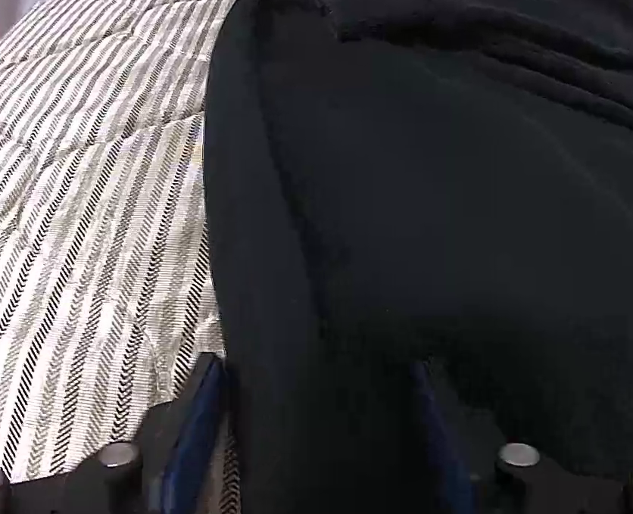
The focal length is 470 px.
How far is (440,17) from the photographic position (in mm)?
222

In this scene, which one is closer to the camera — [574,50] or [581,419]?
[581,419]

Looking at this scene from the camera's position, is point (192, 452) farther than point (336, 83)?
No

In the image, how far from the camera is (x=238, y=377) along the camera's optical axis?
123 mm

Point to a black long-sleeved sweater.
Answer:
[515, 176]

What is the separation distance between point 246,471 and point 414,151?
12.7 cm

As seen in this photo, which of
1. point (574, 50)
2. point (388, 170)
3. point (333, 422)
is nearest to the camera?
point (333, 422)

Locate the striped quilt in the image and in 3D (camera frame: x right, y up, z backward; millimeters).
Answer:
[23,251], at (-106, 1, -145)

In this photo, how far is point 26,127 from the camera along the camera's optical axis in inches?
7.33

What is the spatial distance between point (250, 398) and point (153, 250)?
0.064m

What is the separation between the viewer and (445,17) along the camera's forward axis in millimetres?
223

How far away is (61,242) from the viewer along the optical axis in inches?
5.89

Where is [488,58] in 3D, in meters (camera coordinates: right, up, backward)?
(0.095, 0.109, -0.229)

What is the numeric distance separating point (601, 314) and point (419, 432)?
7.5 centimetres

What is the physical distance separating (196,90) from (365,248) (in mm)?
124

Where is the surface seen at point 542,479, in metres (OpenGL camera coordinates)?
(0.039, -0.039, -0.068)

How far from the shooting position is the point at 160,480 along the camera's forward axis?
0.073 metres

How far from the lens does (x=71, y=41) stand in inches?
9.34

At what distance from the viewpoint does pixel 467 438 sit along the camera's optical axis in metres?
0.085
